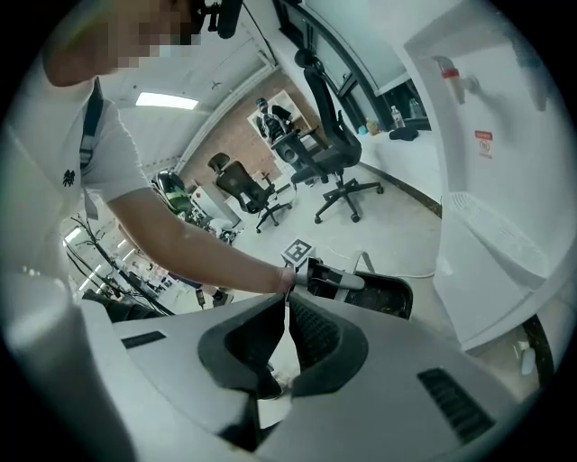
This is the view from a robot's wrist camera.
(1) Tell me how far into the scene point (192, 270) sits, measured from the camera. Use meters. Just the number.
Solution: 0.23
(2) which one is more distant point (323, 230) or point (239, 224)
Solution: point (239, 224)
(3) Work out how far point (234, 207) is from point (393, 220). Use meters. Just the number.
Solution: 3.60
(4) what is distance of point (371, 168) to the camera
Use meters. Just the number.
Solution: 1.37
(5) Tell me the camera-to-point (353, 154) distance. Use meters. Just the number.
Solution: 0.84
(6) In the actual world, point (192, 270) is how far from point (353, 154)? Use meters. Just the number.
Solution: 1.07
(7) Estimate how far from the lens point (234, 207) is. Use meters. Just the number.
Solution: 3.59
